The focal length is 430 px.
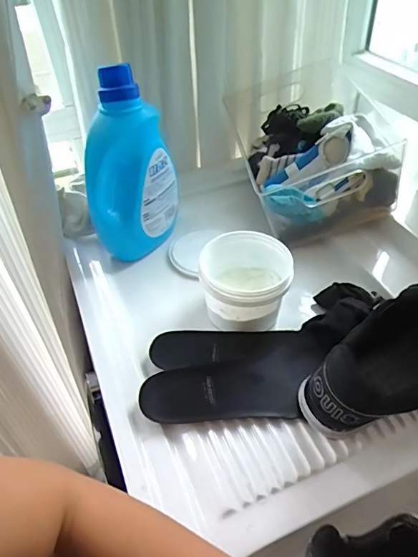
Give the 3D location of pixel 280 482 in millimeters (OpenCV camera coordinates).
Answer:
(78, 222, 467)

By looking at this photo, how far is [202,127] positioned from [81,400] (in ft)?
2.101

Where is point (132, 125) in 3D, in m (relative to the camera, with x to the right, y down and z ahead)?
(-0.110, -0.218, 0.613)

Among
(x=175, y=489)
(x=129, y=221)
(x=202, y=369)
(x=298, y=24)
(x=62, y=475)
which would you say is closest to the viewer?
(x=62, y=475)

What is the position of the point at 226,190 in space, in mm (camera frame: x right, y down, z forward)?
(37, -184, 898)

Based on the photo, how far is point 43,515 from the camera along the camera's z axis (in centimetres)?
30.2

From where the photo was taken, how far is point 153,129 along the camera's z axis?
0.637m

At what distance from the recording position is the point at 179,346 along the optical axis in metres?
0.585

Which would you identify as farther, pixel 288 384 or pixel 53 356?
pixel 53 356

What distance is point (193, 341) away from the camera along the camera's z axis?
58.9 cm

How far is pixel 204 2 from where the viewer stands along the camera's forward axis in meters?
0.687

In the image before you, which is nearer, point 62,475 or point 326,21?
point 62,475

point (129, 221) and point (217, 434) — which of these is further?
point (129, 221)

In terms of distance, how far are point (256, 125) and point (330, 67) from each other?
182 millimetres

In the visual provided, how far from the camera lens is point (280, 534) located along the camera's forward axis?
438 mm

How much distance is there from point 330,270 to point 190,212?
29.6cm

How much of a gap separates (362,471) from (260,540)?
13.9 centimetres

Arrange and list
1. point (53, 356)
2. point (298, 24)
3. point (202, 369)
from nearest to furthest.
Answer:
point (202, 369) < point (298, 24) < point (53, 356)

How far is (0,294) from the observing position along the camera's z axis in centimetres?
78.9

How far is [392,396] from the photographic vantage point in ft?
1.474

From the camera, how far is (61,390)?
90.3cm

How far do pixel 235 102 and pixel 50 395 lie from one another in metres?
0.710

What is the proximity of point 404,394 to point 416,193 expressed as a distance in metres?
0.473
